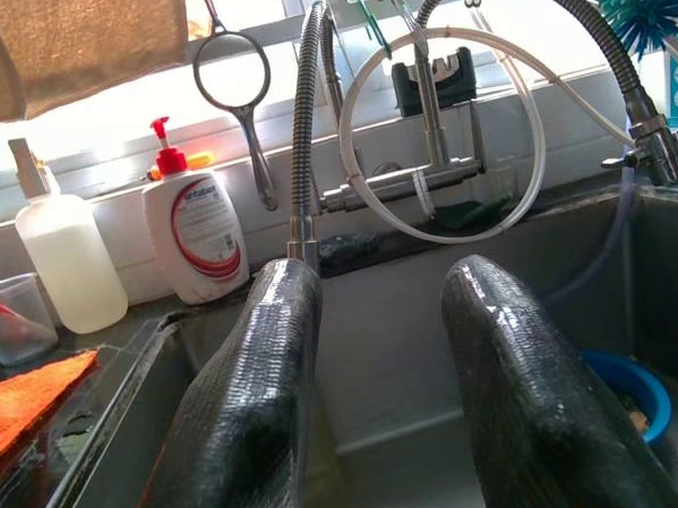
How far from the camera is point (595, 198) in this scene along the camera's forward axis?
1.668ft

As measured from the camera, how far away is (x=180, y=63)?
1.602ft

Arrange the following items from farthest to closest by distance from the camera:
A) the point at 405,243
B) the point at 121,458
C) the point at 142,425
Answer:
1. the point at 405,243
2. the point at 142,425
3. the point at 121,458

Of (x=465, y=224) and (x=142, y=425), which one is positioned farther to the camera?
(x=465, y=224)

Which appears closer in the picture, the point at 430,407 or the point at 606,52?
the point at 606,52

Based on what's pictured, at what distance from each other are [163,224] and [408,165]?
28.0 centimetres

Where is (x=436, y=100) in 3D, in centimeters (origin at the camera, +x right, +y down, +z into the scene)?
(10.5, -16.6, 48.1)

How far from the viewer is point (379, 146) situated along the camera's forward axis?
0.53 meters

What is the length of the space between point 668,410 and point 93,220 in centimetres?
62.1

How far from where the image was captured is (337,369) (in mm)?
516

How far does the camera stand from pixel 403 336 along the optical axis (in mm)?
518

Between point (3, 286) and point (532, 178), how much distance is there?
0.60 metres

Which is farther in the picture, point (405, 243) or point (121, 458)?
point (405, 243)

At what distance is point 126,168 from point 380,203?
1.096ft

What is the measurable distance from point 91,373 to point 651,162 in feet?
1.62

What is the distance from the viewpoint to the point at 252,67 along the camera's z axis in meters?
0.50

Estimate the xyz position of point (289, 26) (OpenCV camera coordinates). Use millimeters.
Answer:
(-53, -245, 484)

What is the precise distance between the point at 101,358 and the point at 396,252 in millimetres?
309

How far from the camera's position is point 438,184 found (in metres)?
0.49

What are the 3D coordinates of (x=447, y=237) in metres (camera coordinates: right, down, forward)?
(0.118, -0.018, 0.484)

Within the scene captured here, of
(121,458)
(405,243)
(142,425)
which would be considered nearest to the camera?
(121,458)

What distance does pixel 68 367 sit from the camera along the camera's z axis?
1.322ft

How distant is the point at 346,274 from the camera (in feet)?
1.60
